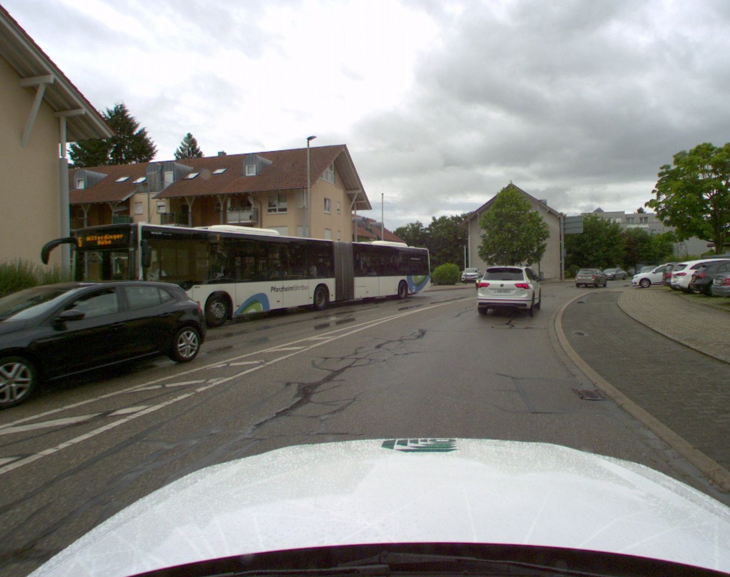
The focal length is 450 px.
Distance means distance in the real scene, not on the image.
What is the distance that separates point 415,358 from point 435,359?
14.0 inches

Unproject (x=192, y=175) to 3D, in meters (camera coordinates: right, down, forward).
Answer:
(-15.74, -10.42, 43.50)

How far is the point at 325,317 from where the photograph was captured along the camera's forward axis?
595 inches

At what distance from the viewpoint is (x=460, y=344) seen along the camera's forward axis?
9220 mm

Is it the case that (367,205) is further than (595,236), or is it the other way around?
(595,236)

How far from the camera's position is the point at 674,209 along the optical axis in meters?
32.0

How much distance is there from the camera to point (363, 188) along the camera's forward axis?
47666 millimetres

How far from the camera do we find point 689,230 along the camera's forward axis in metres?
33.2

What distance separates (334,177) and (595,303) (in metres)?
31.8

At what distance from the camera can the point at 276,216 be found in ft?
128

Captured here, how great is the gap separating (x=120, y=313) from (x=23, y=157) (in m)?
17.1

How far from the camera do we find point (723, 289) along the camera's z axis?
542 inches

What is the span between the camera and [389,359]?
25.7 feet

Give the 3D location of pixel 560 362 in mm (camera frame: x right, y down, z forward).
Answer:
(3251, 1201, 7290)

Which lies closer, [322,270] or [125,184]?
[322,270]

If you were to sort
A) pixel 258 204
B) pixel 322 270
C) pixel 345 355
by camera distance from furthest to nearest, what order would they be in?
pixel 258 204 → pixel 322 270 → pixel 345 355

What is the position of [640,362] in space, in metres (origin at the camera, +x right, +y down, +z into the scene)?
(4.41, 1.17, 6.90)

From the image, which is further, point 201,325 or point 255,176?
point 255,176

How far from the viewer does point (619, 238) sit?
59.8 meters

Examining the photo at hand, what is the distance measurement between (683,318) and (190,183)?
40.9 metres

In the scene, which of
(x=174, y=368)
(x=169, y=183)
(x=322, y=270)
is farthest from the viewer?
(x=169, y=183)

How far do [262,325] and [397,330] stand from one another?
4195mm

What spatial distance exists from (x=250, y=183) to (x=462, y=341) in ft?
111
